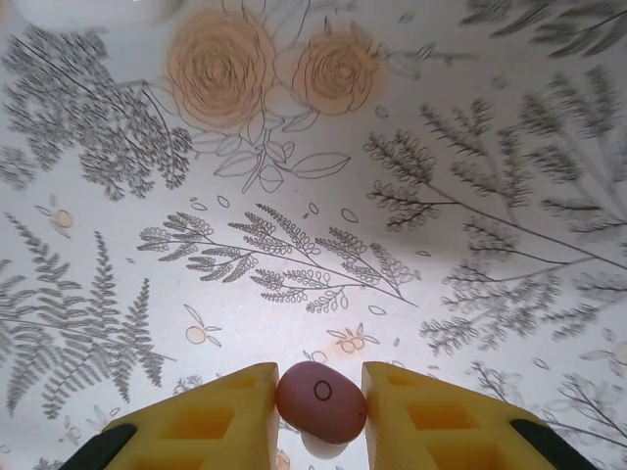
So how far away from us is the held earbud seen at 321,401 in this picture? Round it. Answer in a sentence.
The held earbud seen at 321,401 lies at roughly 8 cm from the camera.
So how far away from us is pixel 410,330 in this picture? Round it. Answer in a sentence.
Pixel 410,330 lies at roughly 14 cm from the camera.
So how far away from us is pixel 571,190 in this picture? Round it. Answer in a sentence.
Pixel 571,190 lies at roughly 12 cm from the camera.
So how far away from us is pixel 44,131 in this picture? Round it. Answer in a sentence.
Pixel 44,131 lies at roughly 15 cm from the camera.
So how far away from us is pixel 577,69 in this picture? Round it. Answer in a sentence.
Pixel 577,69 lies at roughly 12 cm from the camera.
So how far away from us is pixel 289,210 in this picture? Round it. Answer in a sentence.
Pixel 289,210 lies at roughly 14 cm from the camera.
